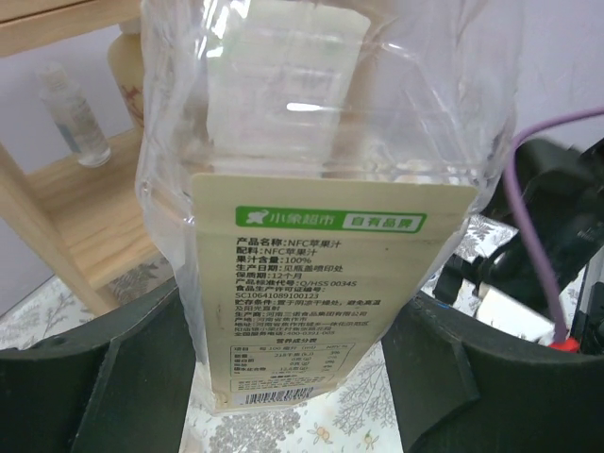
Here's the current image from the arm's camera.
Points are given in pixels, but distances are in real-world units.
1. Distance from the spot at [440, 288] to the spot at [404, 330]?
Estimated: 27.4 cm.
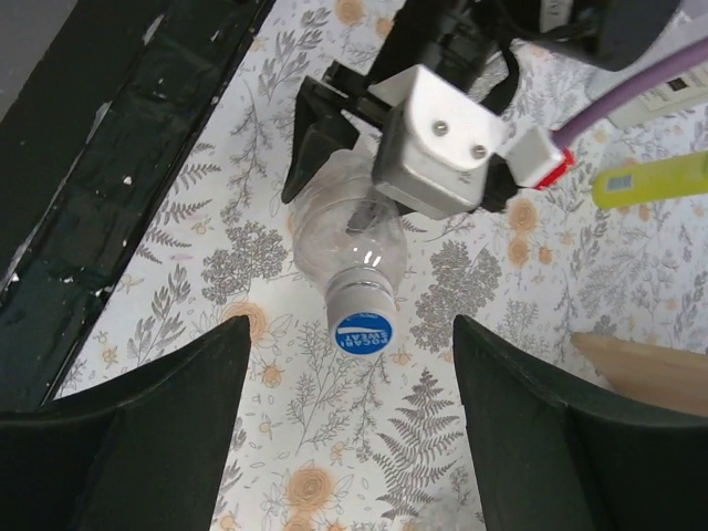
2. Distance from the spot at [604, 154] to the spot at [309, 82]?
Estimated: 43.3 cm.
